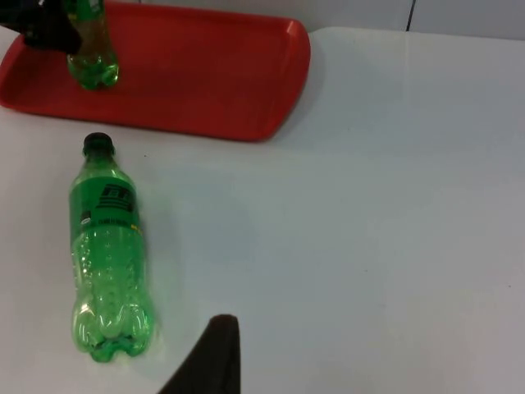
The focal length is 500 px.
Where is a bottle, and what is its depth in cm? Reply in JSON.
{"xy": [113, 309], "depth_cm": 38.8}
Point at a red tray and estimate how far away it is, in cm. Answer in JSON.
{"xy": [216, 74], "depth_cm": 65.4}
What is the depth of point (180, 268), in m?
0.467
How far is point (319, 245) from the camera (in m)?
0.482
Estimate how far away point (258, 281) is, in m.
0.456
